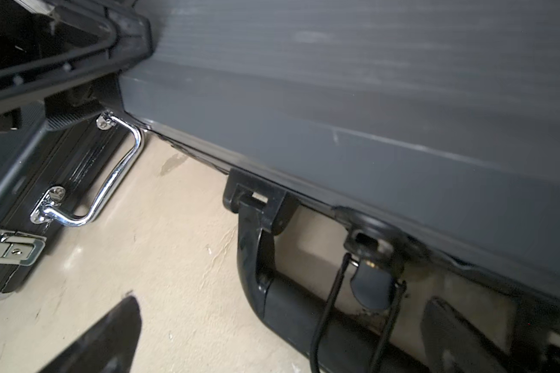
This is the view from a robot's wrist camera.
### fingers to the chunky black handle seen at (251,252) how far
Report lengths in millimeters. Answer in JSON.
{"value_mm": 55}

